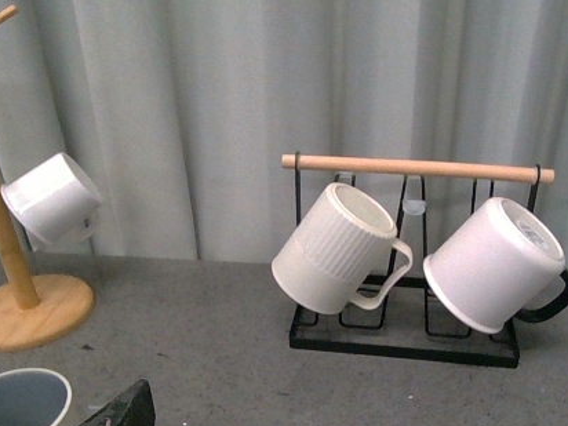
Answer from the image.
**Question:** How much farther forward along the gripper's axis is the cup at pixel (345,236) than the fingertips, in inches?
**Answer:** 13.4 inches

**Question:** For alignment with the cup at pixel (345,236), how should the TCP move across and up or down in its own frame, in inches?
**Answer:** right by 0.4 inches; down by 5.4 inches

